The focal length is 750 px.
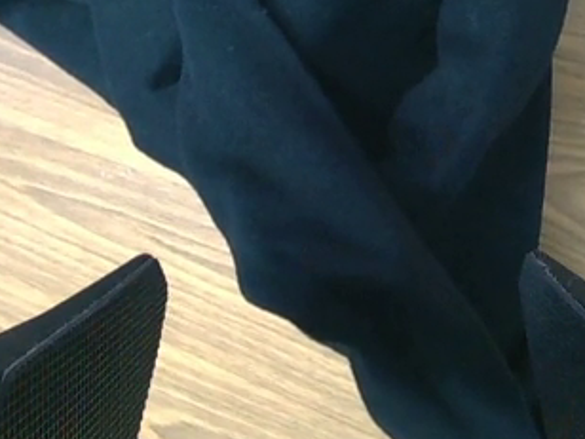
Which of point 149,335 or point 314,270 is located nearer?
point 149,335

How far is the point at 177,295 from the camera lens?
33.1cm

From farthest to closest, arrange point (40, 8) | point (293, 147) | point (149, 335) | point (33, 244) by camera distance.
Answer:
point (33, 244), point (40, 8), point (293, 147), point (149, 335)

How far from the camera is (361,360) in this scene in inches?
7.56

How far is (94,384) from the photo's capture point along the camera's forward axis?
117 mm

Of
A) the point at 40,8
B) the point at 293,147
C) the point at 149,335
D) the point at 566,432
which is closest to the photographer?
the point at 566,432

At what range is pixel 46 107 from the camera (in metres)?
0.335

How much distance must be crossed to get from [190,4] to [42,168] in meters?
0.186

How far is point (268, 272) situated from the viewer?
18.4cm

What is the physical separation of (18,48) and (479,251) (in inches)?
9.08

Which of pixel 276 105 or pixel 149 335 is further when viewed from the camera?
pixel 276 105

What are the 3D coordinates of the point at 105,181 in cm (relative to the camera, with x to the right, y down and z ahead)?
(-8.0, -1.7, 33.1)

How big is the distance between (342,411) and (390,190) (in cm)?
14.7

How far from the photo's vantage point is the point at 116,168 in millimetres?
325

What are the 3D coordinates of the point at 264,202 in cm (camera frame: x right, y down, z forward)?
(-0.6, -0.4, 17.9)

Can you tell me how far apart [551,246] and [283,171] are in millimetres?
112

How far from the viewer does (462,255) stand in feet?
0.655

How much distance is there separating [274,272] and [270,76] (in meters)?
0.047

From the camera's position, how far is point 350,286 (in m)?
0.181

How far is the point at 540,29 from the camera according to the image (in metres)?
0.174

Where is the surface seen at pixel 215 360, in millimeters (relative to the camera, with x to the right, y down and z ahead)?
(-32, 60, 331)

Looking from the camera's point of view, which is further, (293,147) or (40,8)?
(40,8)

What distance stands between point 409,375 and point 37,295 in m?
0.240
